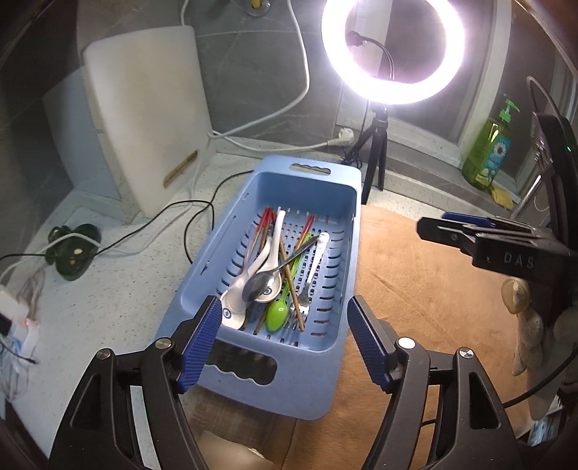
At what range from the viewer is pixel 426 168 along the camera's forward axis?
1.470 feet

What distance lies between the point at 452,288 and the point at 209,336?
368 millimetres

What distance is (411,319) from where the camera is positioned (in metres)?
0.253

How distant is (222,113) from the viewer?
465 millimetres

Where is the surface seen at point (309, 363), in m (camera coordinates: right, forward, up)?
(0.021, 0.173, -0.107)

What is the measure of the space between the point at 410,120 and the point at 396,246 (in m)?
0.405

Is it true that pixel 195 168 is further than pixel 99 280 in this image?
Yes

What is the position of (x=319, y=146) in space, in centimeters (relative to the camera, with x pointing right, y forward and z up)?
(7.8, 47.3, 21.5)

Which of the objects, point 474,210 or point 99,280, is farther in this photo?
point 474,210

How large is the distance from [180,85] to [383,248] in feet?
1.626

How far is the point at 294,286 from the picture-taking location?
307 mm

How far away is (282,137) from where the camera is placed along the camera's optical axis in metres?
0.489

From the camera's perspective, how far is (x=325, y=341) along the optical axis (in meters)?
0.234

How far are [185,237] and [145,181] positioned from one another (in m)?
0.132

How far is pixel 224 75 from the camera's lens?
1.268 ft

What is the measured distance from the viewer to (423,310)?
26.1 cm

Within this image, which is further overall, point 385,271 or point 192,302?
point 385,271
